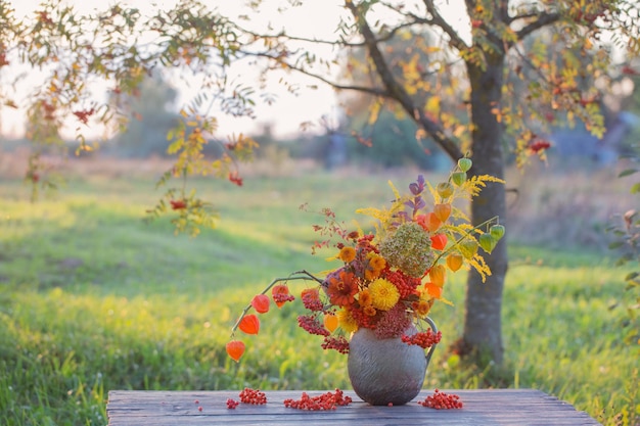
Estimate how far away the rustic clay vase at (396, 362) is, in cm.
243.4
